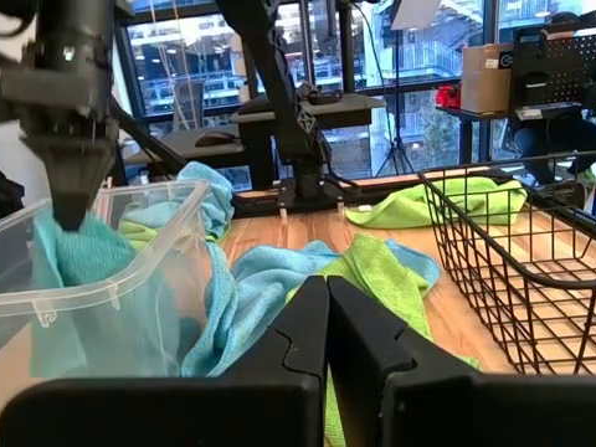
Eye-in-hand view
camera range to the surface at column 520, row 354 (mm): 336
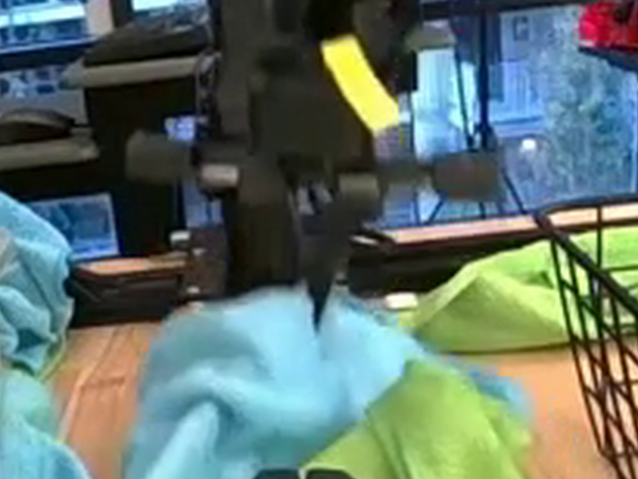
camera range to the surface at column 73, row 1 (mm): 3611
